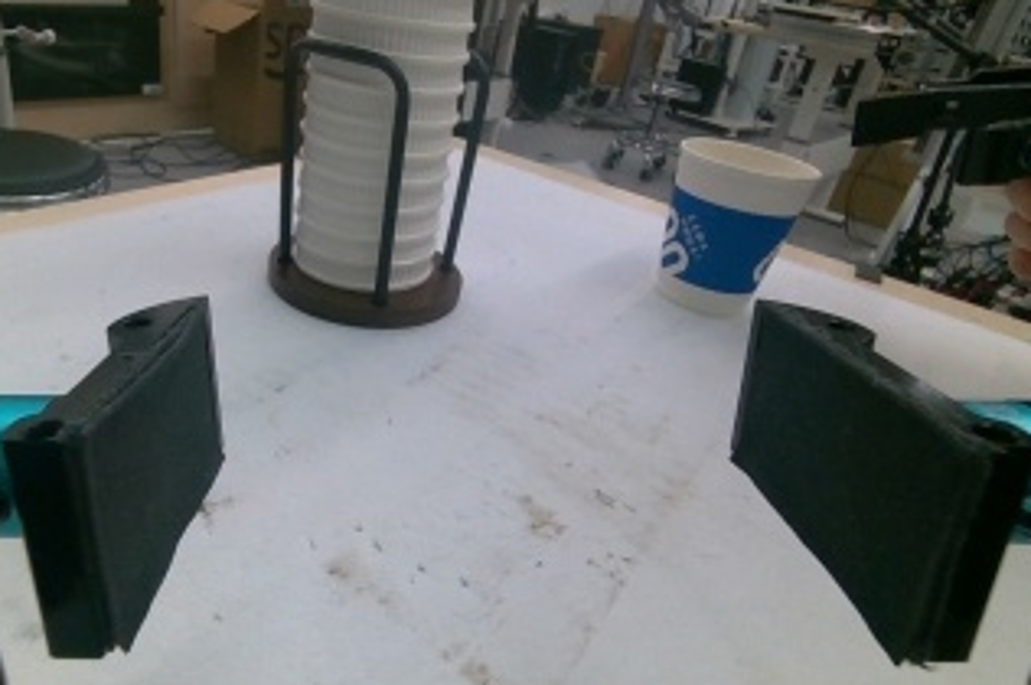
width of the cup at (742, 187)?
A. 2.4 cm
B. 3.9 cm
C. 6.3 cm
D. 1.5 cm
C.
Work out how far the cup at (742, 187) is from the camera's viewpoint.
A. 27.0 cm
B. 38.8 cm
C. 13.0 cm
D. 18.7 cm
B.
